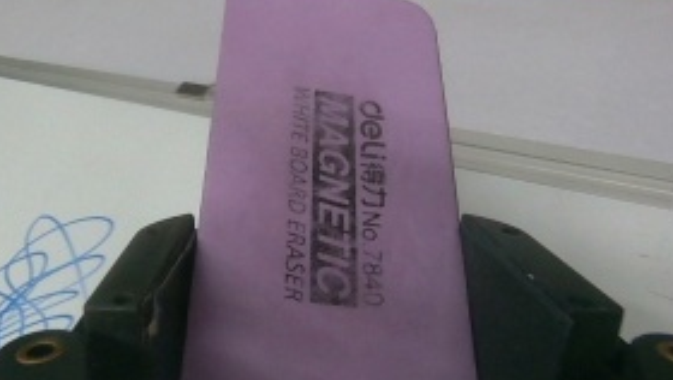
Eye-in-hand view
(1) Which sits closer to the camera, the scribble at pixel <22, 301> or the eraser at pixel <330, 265>, in this frame? Answer in a sentence.
Solution: The eraser is in front.
(2) How much distance lies between the eraser at pixel <330, 265> and the scribble at pixel <22, 301>, point to point? Tell me briefly.
Solution: Roughly 193 millimeters.
(3) If you measured straight from point <618, 87> to point <465, 152> with a ruler, what would you get? Answer in a sentence.
Solution: My estimate is 68 millimeters.
(4) Which object has the greater depth, point <614, 61> or point <27, 54>? Tell me briefly.
Solution: Probably point <27, 54>.
(5) What depth does the camera see point <465, 152> at? Tell me briefly.
Solution: Depth: 208 millimeters.
(6) Which would the camera see as farther away: point <277, 85> or point <135, 75>? Answer in a sentence.
Solution: Point <135, 75> is further.
(7) From the camera, how far is point <570, 304>? Answer in a sentence.
Solution: Point <570, 304> sits about 69 millimeters away.
(8) depth of point <618, 87>
Answer in a sentence.
Solution: Point <618, 87> sits about 222 millimeters away.
